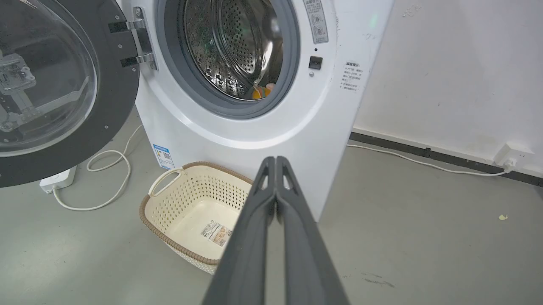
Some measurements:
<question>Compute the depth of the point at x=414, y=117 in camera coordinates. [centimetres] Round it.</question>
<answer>86</answer>
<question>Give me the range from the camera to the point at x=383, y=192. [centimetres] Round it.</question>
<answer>78</answer>
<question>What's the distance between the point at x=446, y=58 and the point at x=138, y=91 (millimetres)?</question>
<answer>1018</answer>
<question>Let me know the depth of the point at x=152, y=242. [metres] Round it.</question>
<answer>0.59</answer>
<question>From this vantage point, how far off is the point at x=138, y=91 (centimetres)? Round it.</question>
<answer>59</answer>
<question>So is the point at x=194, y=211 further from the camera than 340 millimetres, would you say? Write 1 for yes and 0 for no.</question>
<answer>1</answer>
